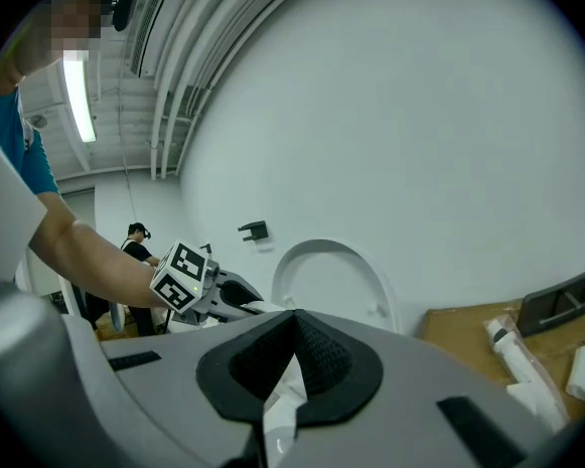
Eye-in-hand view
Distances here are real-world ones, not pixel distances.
the point at <172, 155> distance from the point at <382, 334>: 121.6 inches
camera-to-point at <172, 155> distance: 77.2 inches
farther of the point at <372, 216> and the point at <316, 182>: the point at <316, 182>
the point at <364, 183> distance to camera: 18.5 inches
the point at <195, 171> distance to camera: 62.8 inches
the point at <224, 123> range from camera: 40.0 inches
dist the point at <195, 171> to the point at <364, 183>: 75.1 inches
spatial distance the point at <224, 123> to the point at <372, 216>: 51.2 inches
